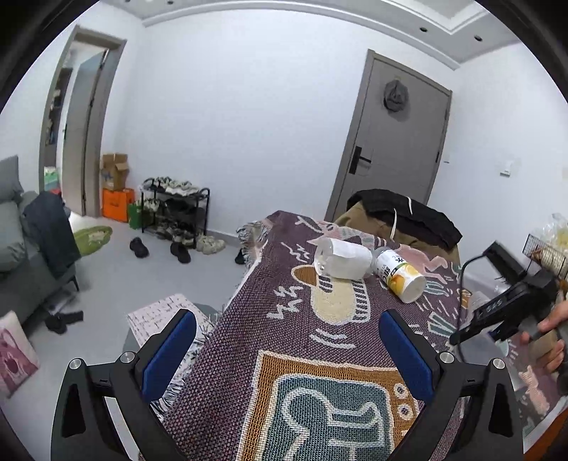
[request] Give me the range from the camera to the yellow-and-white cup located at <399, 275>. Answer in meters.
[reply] 0.37 m
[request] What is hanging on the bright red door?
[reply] The door is grey, not red, and a dark cap or hat is hanging on it.
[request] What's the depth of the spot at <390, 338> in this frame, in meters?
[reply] 0.09 m
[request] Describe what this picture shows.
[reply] Between the gripper's black and blue fingers, a white cup-like object and a white one with a yellow and orange design lie on a patterned tablecloth, with a hand holding a black device at the right and a door, a shoe rack and a sofa in the background.
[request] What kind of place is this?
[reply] It is a room in a home with white walls, a grey floor and a table covered by a patterned cloth.
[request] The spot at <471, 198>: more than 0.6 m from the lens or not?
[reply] yes
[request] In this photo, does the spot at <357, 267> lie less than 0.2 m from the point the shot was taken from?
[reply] no
